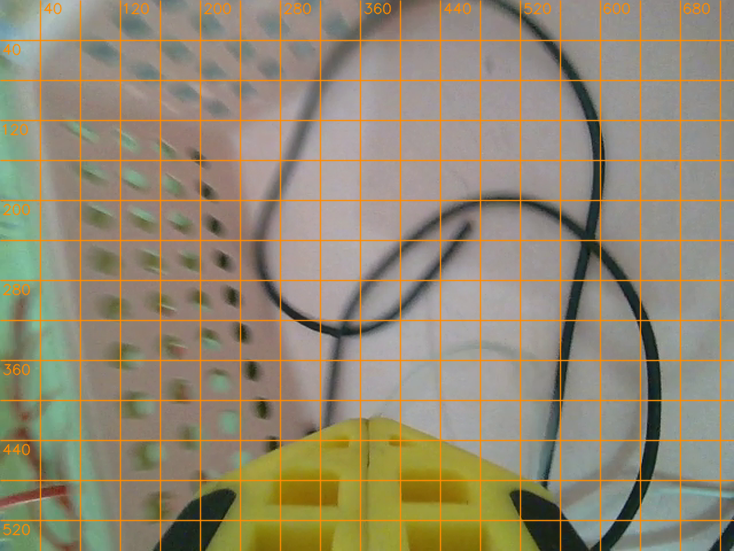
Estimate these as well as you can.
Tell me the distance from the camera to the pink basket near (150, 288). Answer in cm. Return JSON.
{"answer_cm": 14.2}

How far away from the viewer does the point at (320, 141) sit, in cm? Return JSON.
{"answer_cm": 17.7}

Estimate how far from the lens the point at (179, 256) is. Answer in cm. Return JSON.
{"answer_cm": 15.5}

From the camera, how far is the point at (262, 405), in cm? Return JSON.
{"answer_cm": 16.7}

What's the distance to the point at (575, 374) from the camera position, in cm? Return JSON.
{"answer_cm": 13.9}

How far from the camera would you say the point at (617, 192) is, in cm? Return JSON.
{"answer_cm": 13.3}

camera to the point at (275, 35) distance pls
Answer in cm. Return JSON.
{"answer_cm": 14.3}

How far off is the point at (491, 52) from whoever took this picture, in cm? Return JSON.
{"answer_cm": 14.8}

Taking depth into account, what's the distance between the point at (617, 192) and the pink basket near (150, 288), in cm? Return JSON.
{"answer_cm": 14.7}

